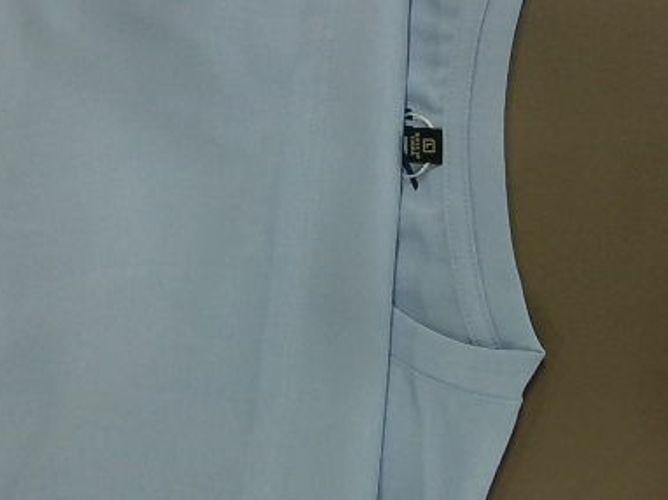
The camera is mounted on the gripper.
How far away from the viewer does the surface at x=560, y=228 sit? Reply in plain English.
Measured from the camera, the surface at x=560, y=228 is 284 mm away.

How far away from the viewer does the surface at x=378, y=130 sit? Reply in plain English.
Measured from the camera, the surface at x=378, y=130 is 320 mm away.

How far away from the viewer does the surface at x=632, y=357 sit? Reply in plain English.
Measured from the camera, the surface at x=632, y=357 is 266 mm away.

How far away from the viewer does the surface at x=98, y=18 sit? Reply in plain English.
Measured from the camera, the surface at x=98, y=18 is 404 mm away.

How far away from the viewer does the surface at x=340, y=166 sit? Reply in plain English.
Measured from the camera, the surface at x=340, y=166 is 327 mm away.

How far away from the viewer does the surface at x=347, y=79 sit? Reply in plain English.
Measured from the camera, the surface at x=347, y=79 is 332 mm away.

